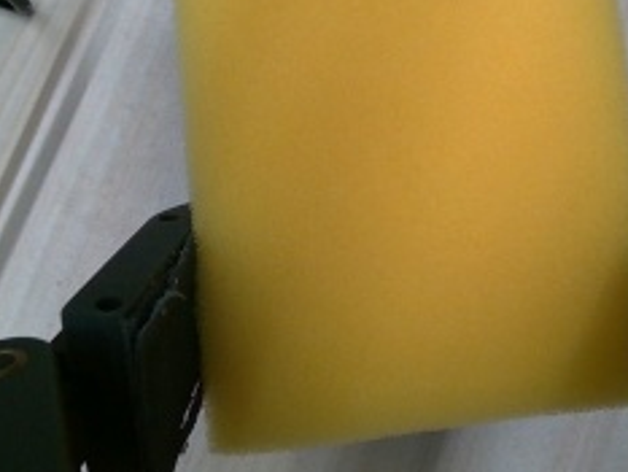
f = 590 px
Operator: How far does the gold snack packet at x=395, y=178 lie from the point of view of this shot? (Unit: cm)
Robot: no gold snack packet in this image
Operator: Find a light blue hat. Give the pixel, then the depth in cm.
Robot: not visible
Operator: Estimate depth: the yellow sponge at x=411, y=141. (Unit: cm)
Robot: 8.3 cm
